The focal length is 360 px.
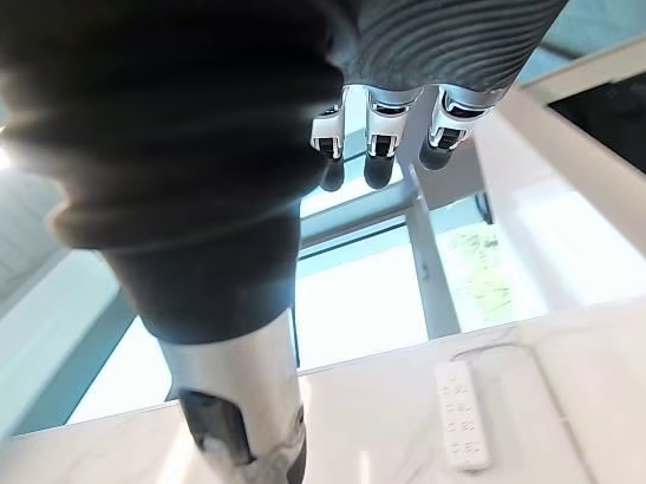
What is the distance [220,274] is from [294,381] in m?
0.03

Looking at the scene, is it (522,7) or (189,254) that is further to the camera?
(522,7)

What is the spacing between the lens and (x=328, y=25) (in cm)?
6.0

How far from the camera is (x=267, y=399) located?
0.06m

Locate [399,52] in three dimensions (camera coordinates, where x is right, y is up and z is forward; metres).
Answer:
(0.017, 0.041, 0.081)

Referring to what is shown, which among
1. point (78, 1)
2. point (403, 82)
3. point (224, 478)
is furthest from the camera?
point (403, 82)

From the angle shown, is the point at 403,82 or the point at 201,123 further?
the point at 403,82

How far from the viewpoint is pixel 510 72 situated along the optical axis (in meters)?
0.09

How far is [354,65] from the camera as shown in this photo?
80mm

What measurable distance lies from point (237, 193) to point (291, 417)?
0.04 m

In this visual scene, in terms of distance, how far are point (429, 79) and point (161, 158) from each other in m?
0.07

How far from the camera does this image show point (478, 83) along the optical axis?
0.299 feet

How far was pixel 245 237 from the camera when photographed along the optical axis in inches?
1.98

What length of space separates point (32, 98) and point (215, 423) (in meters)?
0.05

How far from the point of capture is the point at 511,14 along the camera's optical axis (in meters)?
0.07

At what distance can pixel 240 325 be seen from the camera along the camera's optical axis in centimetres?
5.4

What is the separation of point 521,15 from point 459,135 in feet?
0.22

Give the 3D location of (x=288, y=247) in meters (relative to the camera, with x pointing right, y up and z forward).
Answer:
(-0.005, -0.001, 0.057)

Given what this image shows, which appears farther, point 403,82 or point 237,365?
point 403,82

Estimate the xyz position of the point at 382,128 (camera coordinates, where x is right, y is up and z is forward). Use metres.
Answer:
(0.025, 0.047, 0.152)

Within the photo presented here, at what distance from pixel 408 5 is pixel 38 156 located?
0.223ft

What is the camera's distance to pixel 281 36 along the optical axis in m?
0.05

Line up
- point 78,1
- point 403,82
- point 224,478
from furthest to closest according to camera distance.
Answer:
1. point 403,82
2. point 224,478
3. point 78,1
